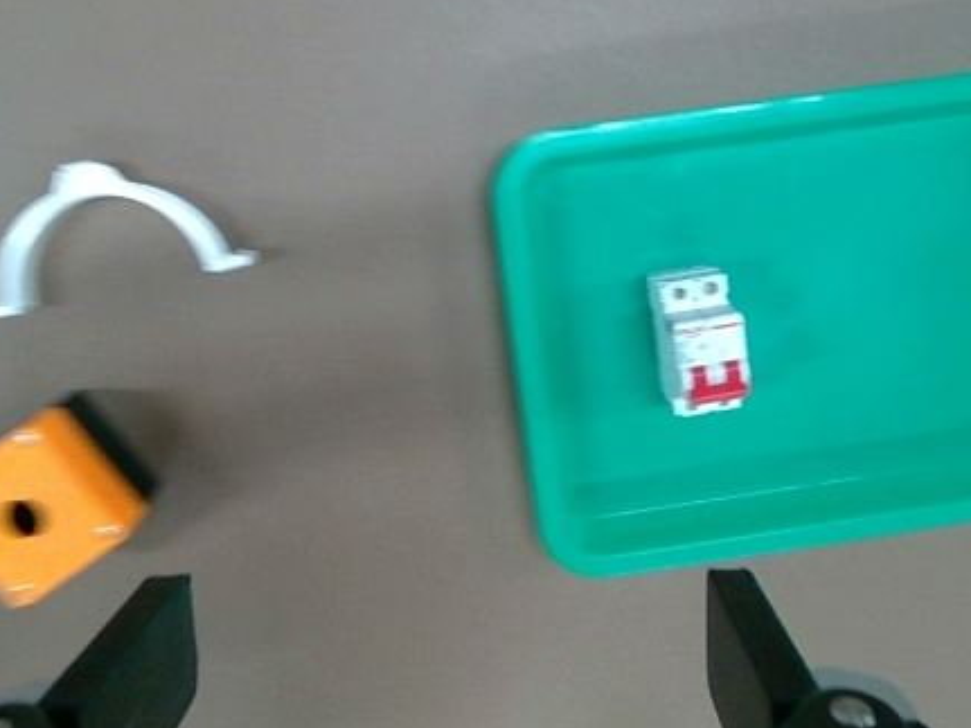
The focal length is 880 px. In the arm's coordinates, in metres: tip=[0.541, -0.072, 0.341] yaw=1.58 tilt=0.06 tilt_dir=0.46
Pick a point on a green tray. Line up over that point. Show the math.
Green tray: at (900, 237)
Going straight down, the gripper lands at: (466, 271)
Error right in the image ≈ 0.253 m
Error up in the image ≈ 0.016 m
Image right, in the arm's axes = (cos(yaw), sin(yaw)) = (cos(1.58), sin(1.58)) = (-0.009, 1.000)
Image up, in the arm's axes = (-sin(yaw), cos(yaw)) = (-1.000, -0.009)
Move = error right × image right + error up × image up = 0.253 × (-0.009, 1.000) + 0.016 × (-1.000, -0.009) = (-0.018, 0.253) m
New position = tip + move = (0.541, -0.072) + (-0.018, 0.253) = (0.523, 0.181) m
Length of the move = √((-0.018)² + 0.253²) = 0.254 m
Lined up before the move (within 0.02 m)? 0.254 ≥ 0.02, so no
